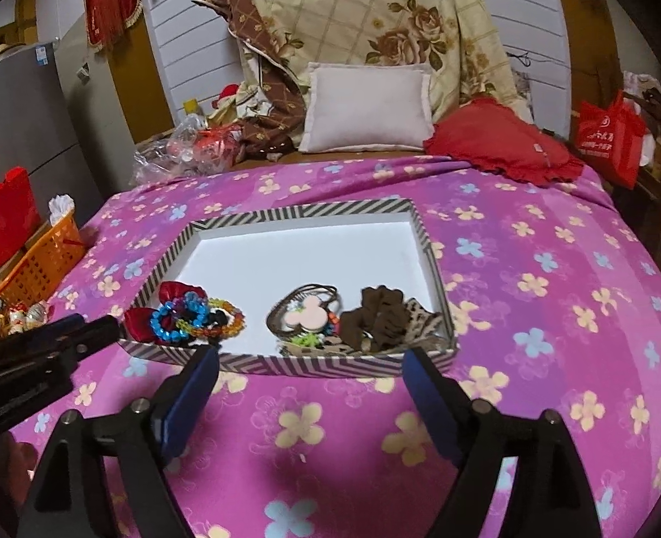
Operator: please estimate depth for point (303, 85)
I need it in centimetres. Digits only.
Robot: 79.7
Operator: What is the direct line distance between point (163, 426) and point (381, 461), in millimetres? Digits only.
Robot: 154
